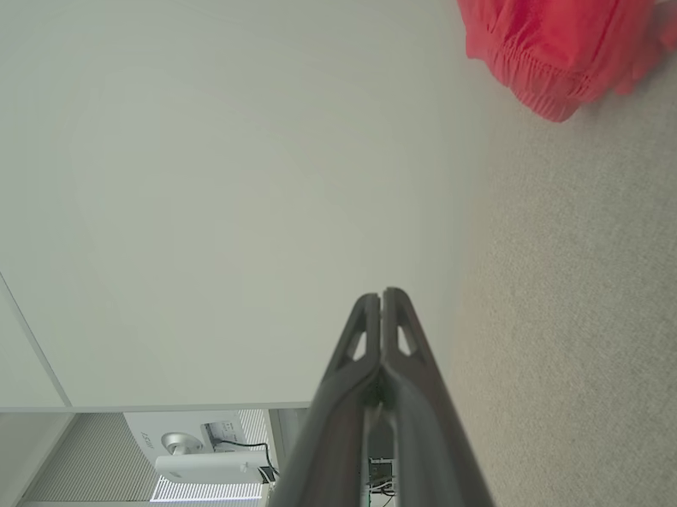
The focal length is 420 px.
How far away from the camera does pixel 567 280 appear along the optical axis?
0.782 ft

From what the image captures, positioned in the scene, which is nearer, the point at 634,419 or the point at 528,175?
the point at 634,419

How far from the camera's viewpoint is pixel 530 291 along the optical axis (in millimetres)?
288

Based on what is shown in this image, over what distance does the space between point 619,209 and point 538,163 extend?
0.090 m

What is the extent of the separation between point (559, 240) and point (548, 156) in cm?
5.6

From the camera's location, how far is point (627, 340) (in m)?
0.189

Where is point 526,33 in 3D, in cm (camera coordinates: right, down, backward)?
(8.5, -10.0, -17.8)

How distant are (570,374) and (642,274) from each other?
88 mm

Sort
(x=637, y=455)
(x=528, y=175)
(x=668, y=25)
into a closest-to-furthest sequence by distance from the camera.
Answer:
(x=668, y=25) < (x=637, y=455) < (x=528, y=175)

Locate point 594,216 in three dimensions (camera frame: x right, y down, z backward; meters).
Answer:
(0.134, -0.019, -0.208)

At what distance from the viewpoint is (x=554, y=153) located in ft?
0.811

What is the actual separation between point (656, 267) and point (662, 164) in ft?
0.144

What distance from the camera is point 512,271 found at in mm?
318

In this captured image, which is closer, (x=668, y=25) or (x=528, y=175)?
(x=668, y=25)

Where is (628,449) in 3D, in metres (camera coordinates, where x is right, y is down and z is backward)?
(0.139, 0.094, -0.192)

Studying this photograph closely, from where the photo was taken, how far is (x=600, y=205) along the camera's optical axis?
20.3cm

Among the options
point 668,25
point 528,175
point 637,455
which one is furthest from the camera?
point 528,175

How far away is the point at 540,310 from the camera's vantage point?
27.3 centimetres

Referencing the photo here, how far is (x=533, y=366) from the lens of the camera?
11.28 inches

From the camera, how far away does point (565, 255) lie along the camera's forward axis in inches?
9.42

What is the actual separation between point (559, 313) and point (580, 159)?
0.307 feet

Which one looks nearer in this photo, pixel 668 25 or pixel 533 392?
pixel 668 25
